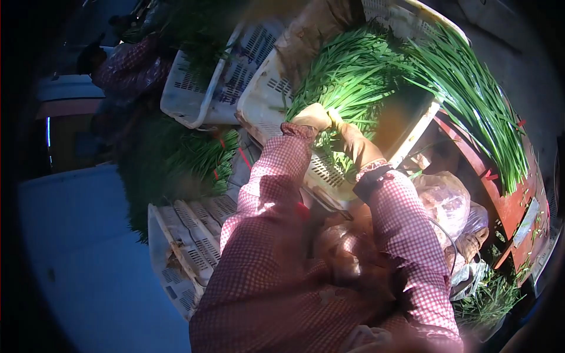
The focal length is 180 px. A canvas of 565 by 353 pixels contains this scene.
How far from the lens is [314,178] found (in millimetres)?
464

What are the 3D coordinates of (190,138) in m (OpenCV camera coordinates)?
(-0.536, -0.196, 0.812)

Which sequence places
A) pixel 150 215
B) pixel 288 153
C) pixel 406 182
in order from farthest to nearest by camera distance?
pixel 150 215 > pixel 288 153 > pixel 406 182

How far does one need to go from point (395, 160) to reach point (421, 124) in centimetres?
11.1

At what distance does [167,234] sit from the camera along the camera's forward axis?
0.520 meters

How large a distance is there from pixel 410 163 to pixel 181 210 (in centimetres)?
92.3

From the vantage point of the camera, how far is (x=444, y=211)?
277mm

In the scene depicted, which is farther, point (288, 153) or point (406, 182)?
point (288, 153)

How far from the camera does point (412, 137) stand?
342mm

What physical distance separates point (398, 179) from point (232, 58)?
706 mm

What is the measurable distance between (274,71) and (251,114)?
163 millimetres

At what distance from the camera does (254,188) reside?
12.67 inches

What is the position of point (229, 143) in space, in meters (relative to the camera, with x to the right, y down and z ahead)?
(-0.351, -0.181, 0.924)

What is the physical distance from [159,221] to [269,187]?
0.556 meters

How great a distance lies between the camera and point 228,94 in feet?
2.236

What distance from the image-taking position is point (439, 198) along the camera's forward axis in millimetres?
296

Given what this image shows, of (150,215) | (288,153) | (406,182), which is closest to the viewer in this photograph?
(406,182)

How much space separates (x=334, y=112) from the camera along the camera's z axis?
41.0cm

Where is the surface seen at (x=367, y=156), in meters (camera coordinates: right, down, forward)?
(0.148, -0.040, 0.342)

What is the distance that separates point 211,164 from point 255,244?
72.3 centimetres

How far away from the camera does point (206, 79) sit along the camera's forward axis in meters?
0.545

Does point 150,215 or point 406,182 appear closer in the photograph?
point 406,182
